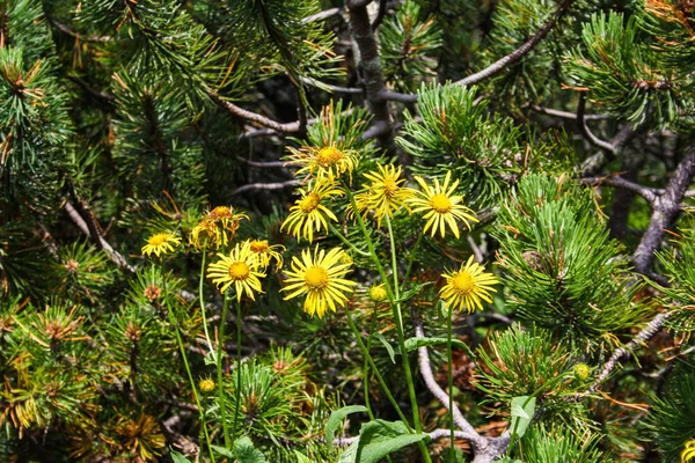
What's the distance to the green leaf at (433, 342) from the camera position?
~840 millimetres
teleop here, will the yellow daisy-like flower at (319, 280) fit between the pads at 94 millimetres open? True or false?
True
Can you tell how far the slender flower stem at (220, 373) is from the camera?
~869 millimetres
